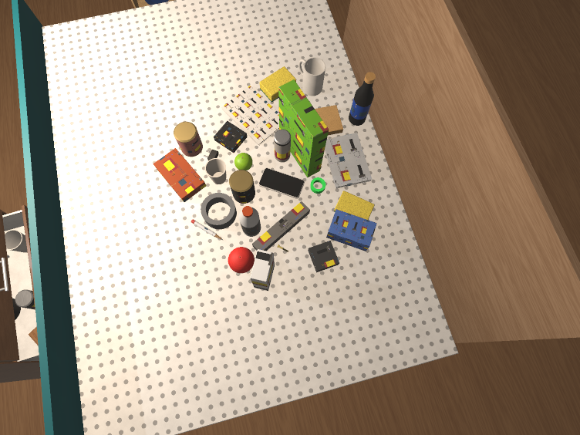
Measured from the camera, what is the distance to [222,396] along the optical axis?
3.817ft

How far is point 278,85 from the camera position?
1437 mm

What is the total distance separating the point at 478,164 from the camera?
1.197 m

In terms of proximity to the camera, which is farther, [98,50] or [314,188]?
[98,50]

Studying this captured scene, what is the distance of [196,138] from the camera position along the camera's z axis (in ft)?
4.294

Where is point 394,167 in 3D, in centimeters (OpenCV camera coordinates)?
(46.3, -22.1, 183.5)

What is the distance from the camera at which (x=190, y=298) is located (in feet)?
4.087

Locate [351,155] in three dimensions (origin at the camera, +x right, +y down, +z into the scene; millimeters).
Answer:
(205, -208, 1386)

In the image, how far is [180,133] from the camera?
129.4 centimetres

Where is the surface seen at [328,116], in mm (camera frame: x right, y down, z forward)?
(134, -349, 1420)

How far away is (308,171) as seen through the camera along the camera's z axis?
1329mm

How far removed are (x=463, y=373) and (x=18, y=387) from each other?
7.177ft

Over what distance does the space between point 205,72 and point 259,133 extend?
12.77 inches

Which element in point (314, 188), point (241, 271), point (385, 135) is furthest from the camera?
point (385, 135)

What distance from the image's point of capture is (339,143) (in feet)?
4.593

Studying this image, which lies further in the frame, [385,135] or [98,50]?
[385,135]

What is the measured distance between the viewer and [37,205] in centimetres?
118.1

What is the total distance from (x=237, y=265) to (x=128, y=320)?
14.37 inches

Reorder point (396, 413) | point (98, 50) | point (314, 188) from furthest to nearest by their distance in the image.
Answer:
point (396, 413)
point (98, 50)
point (314, 188)

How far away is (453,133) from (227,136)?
724mm

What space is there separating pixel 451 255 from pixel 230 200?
0.822 metres

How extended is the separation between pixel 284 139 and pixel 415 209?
733 millimetres
